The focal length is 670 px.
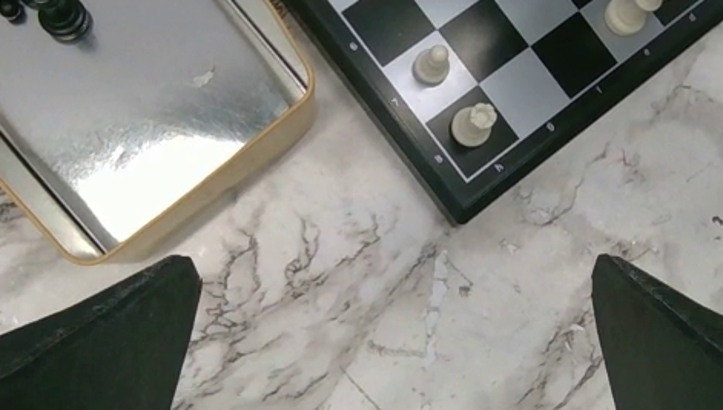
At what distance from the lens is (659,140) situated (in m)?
0.322

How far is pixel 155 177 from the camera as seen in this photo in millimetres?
301

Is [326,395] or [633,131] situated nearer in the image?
[326,395]

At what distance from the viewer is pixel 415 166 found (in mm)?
298

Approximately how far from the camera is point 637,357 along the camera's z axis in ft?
0.380

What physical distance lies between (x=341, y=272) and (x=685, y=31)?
0.205 metres

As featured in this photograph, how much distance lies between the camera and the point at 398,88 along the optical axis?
299mm

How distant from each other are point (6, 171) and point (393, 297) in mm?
170

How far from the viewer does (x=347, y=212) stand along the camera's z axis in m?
0.308

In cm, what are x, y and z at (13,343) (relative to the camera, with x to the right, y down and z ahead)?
(-4.9, 2.0, 9.9)

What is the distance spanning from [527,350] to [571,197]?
7.7 centimetres

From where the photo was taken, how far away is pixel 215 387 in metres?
0.298

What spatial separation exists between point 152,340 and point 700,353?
0.094 m

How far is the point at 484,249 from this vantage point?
31.1cm

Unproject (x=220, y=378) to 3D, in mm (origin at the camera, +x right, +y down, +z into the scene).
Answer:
(-61, 75, 298)

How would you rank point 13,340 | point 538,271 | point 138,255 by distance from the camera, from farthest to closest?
1. point 538,271
2. point 138,255
3. point 13,340

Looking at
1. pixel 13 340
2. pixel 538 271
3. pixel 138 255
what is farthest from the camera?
pixel 538 271

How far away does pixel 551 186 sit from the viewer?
31.6 centimetres

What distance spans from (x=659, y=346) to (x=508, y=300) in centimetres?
20.7

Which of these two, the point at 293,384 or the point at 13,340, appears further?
the point at 293,384

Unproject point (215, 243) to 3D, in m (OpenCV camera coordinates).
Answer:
(-0.064, 0.017, 0.303)

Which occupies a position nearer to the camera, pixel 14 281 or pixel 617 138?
pixel 14 281

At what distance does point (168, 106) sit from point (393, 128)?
0.101 meters
